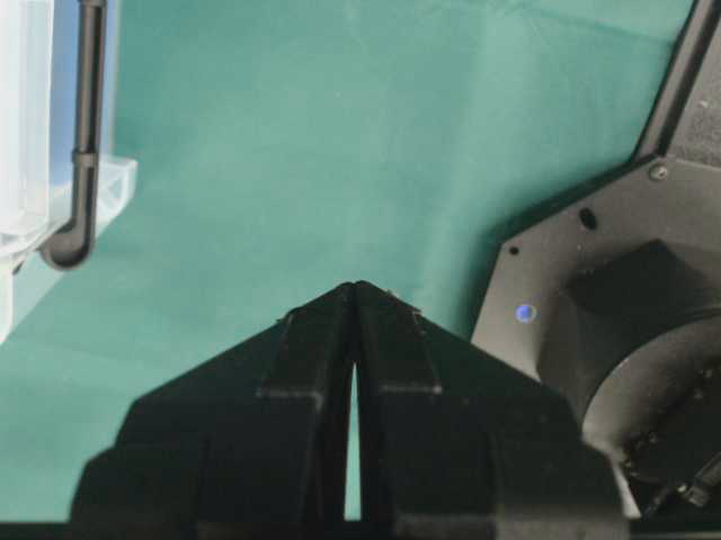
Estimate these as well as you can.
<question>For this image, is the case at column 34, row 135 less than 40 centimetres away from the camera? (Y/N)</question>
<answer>Y</answer>
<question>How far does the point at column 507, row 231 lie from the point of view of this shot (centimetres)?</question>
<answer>The camera is 38.9 centimetres from the point at column 507, row 231.</answer>
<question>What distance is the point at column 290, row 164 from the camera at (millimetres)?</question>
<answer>That's 379 millimetres.</answer>
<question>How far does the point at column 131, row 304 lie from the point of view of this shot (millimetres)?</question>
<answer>About 416 millimetres.</answer>
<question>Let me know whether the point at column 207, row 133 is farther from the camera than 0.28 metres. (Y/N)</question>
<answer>Y</answer>
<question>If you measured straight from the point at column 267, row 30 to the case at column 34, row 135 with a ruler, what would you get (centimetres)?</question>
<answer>Roughly 16.1 centimetres.</answer>
